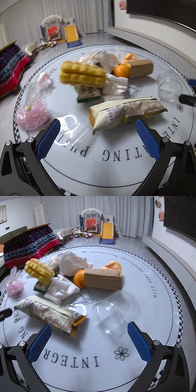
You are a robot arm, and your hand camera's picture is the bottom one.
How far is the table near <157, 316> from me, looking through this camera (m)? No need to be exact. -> Somewhere near 0.22 m.
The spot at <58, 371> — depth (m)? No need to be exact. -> Roughly 0.13 m.
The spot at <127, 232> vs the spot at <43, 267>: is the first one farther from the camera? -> Yep.
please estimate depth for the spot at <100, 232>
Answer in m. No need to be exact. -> Approximately 2.72 m.
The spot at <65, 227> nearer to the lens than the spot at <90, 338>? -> Nope.
